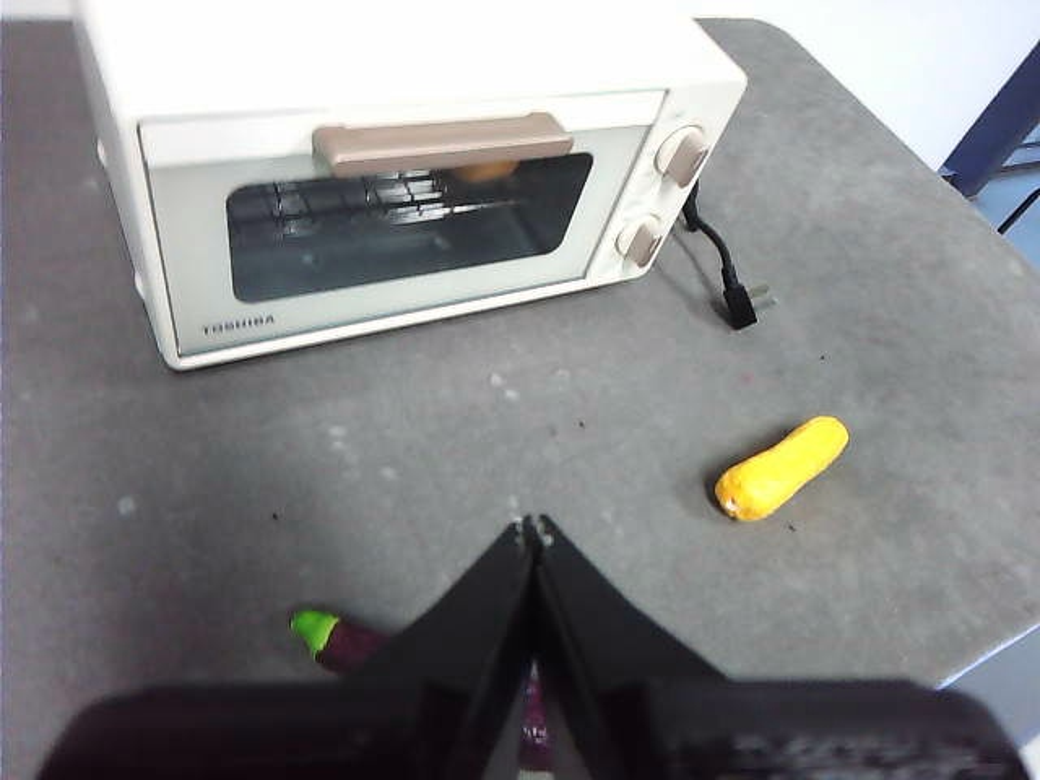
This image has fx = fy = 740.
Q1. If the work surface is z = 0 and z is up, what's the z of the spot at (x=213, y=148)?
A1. Around 0.184m

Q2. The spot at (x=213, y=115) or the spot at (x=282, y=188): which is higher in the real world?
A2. The spot at (x=213, y=115)

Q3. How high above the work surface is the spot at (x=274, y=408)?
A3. Around 0.000m

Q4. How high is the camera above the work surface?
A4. Around 0.417m

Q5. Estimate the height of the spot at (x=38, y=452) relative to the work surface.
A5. Around 0.000m

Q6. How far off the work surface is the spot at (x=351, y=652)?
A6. Around 0.026m

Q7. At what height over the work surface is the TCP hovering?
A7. Around 0.305m

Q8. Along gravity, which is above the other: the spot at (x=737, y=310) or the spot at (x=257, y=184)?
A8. The spot at (x=257, y=184)

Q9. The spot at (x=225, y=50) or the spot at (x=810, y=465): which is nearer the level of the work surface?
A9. The spot at (x=810, y=465)

